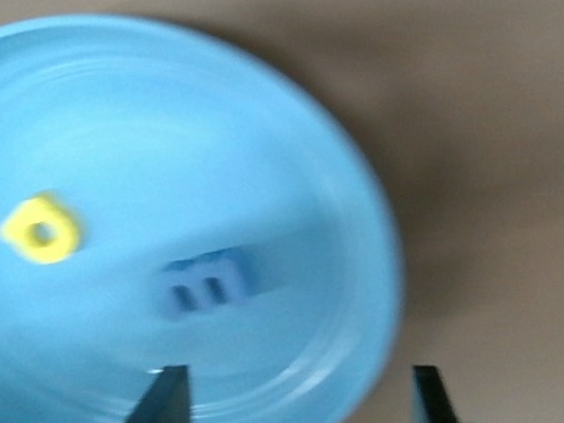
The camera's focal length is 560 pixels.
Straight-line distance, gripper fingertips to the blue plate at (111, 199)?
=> roughly 10.6 cm
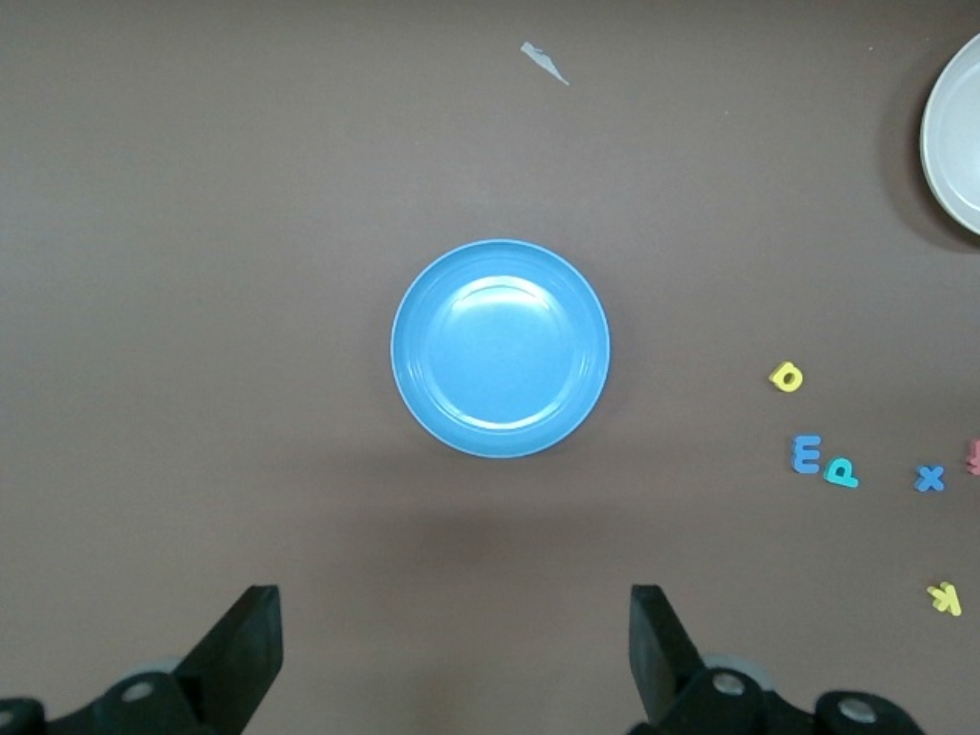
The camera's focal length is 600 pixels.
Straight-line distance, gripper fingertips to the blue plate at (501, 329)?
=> roughly 40.3 cm
